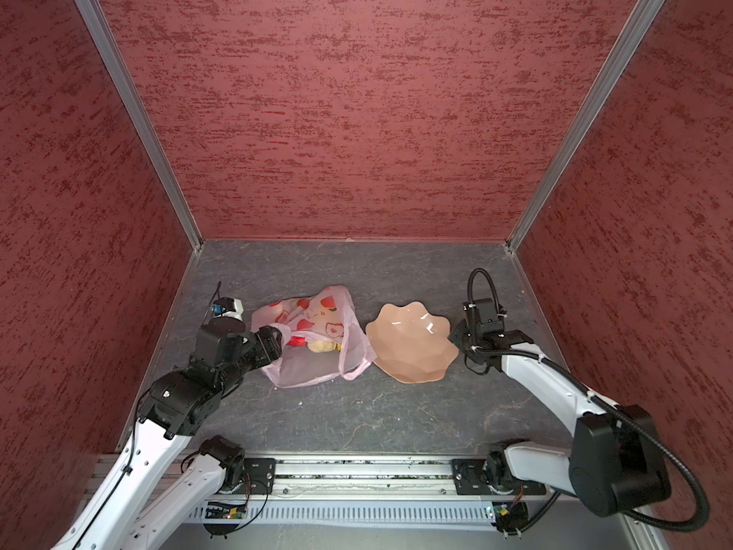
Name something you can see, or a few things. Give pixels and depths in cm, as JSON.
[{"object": "pink wavy bowl", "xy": [410, 343], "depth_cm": 97.3}]
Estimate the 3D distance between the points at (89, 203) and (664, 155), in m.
1.248
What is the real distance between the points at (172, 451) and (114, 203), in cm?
65.6
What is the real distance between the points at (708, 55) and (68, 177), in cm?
125.8
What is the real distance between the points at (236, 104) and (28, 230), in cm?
55.0
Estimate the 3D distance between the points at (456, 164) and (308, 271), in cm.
58.7
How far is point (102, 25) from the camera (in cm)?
73.6
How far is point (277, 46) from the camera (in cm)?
77.3
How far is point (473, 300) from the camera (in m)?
0.705
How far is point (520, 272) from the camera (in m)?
1.220
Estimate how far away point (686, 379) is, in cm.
64.9
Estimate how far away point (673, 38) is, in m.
0.684
